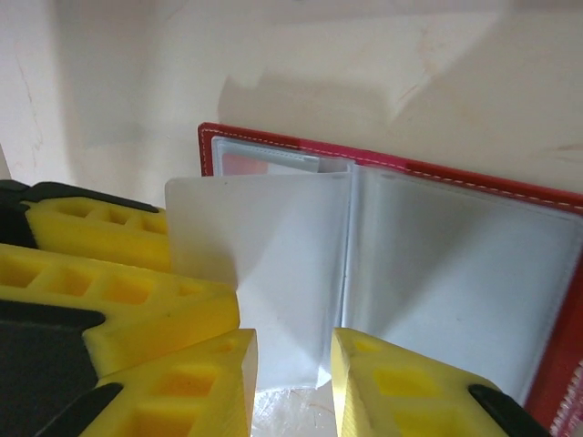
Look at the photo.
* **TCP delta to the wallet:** 45 millimeters to the right, 15 millimeters up, 16 millimeters forward.
